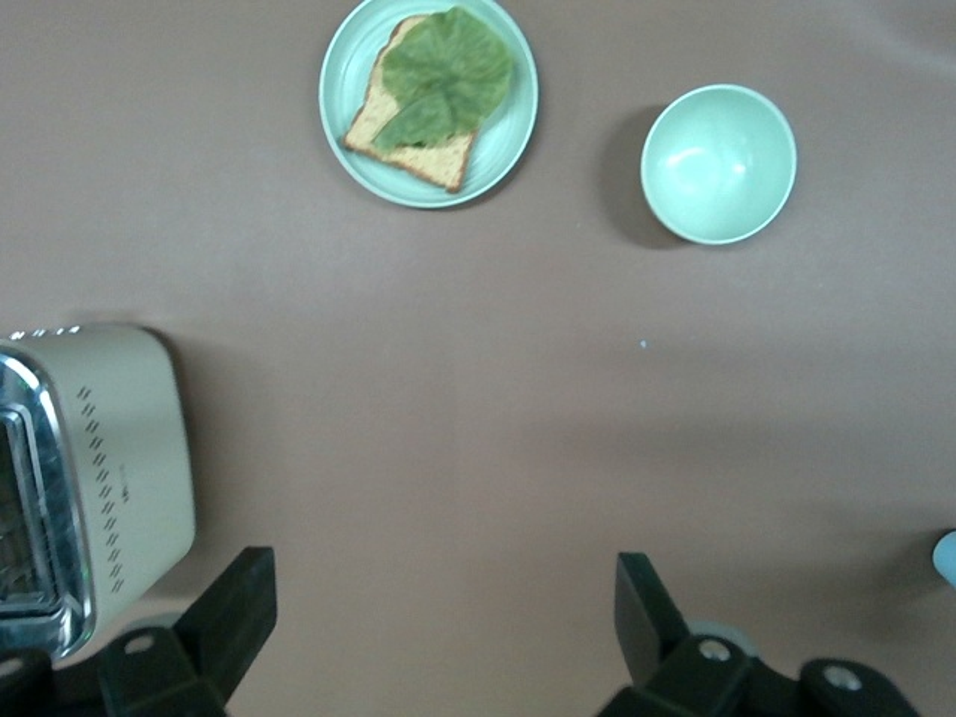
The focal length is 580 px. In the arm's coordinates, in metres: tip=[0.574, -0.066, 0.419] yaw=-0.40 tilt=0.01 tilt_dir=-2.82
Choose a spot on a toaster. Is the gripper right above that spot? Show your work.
Toaster: pixel (97, 514)
Spot straight below the gripper: (477, 386)
Gap right in the picture ≈ -0.290 m
Gap up in the picture ≈ -0.075 m
Picture right, in the arm's axes = (cos(yaw), sin(yaw)) = (cos(-0.40), sin(-0.40)) = (0.921, -0.389)
Picture up, in the arm's axes = (-sin(yaw), cos(yaw)) = (0.389, 0.921)
Move = gap right * picture right + gap up * picture up = -0.290 * (0.921, -0.389) + (-0.075) * (0.389, 0.921) = (-0.296, 0.044) m
Goal = tip + move = (0.574, -0.066) + (-0.296, 0.044) = (0.278, -0.022) m
Distance to move = sqrt((-0.296)^2 + 0.044^2) = 0.299 m
Lined up (within 0.02 m)? 0.299 >= 0.02, so no
